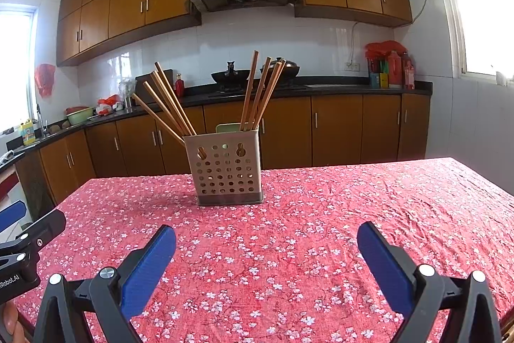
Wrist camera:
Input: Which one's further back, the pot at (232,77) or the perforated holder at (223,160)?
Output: The pot
